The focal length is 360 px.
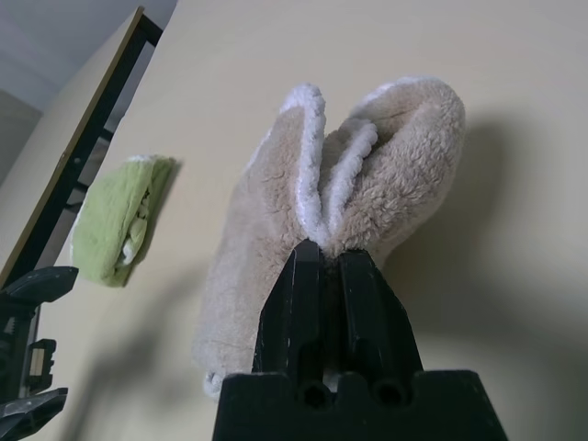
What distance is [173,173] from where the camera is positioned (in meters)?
0.369

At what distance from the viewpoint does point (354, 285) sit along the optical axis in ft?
0.320

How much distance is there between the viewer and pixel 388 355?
7.6 centimetres

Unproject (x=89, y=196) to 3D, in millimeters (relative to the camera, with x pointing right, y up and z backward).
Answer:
(-207, 30, -376)

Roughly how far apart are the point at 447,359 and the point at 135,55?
2.766ft

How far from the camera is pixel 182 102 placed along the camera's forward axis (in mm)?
436

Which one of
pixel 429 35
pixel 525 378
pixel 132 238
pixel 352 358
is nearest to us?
pixel 352 358

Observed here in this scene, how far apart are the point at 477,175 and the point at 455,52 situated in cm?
8.2

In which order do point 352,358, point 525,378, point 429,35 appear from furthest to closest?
point 429,35 > point 525,378 > point 352,358

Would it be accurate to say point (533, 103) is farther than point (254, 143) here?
No

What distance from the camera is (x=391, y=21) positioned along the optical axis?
243 mm

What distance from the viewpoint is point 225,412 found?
59 mm

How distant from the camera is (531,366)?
0.118 meters

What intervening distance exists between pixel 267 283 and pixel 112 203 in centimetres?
26.1

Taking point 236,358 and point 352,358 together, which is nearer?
point 352,358

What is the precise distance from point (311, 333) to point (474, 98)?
6.08 inches

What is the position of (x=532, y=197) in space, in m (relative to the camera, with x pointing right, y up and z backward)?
(0.096, 0.011, -0.140)

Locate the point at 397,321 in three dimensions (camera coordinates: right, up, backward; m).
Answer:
(0.027, -0.024, -0.089)

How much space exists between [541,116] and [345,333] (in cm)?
13.5

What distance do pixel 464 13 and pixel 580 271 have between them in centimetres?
16.1

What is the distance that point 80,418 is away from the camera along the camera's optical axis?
0.286 meters

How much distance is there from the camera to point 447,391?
0.204 feet
